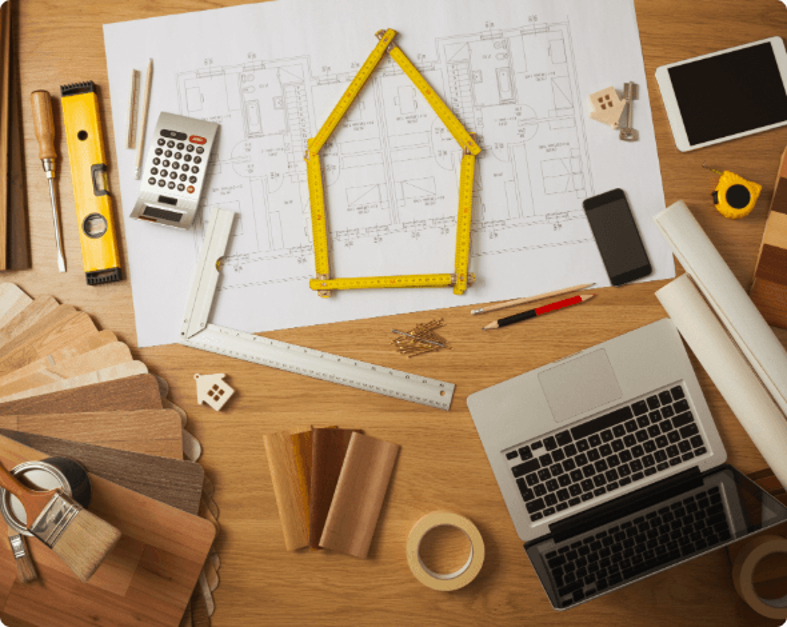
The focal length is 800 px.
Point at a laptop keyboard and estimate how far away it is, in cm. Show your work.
Location: (607, 452)
Edges: (519, 487), (692, 418)
Apparent size = sqrt((692 - 519)^2 + (487 - 418)^2) = 186 px
Physical size: about 26.5 cm
Distance from the camera = focal length * physical size / apparent size = 800 * 26.5 / 186 = 114.0 cm
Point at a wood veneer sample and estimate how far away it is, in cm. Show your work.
Location: (359, 495)
Edges: (343, 552), (376, 439)
Apparent size = sqrt((376 - 343)^2 + (552 - 439)^2) = 118 px
Physical size: about 16.9 cm
Distance from the camera = focal length * physical size / apparent size = 800 * 16.9 / 118 = 114.6 cm
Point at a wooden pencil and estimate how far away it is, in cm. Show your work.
Location: (531, 299)
Edges: (470, 312), (594, 283)
Apparent size = sqrt((594 - 470)^2 + (312 - 283)^2) = 127 px
Physical size: about 18.6 cm
Distance from the camera = focal length * physical size / apparent size = 800 * 18.6 / 127 = 117.2 cm
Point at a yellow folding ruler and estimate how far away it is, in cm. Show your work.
Location: (319, 195)
Edges: (391, 30), (391, 286)
Apparent size = 286 - 30 = 256 px
Physical size: about 37.3 cm
Distance from the camera = focal length * physical size / apparent size = 800 * 37.3 / 256 = 116.6 cm
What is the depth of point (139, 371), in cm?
114.8
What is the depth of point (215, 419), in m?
1.174
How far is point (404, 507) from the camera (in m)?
1.170
